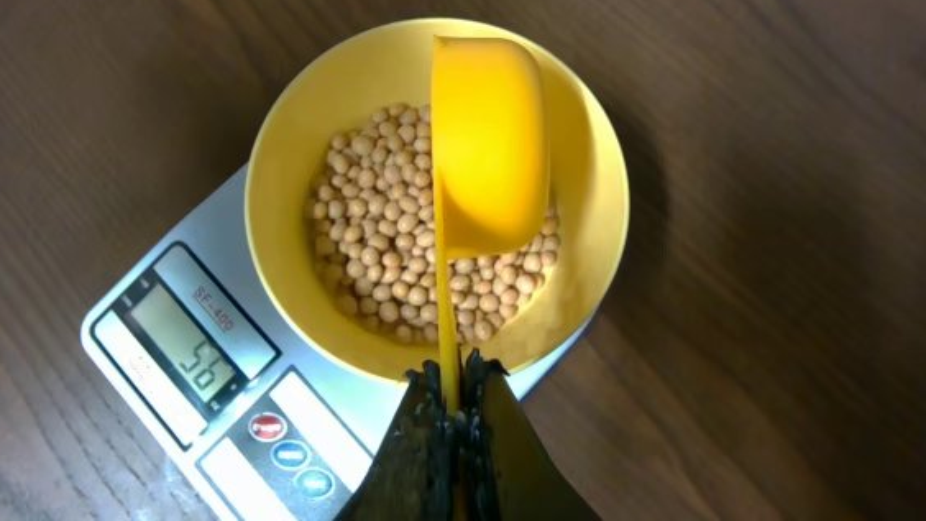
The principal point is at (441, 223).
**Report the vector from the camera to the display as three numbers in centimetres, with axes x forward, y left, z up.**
(22.1, 11.8, -3.9)

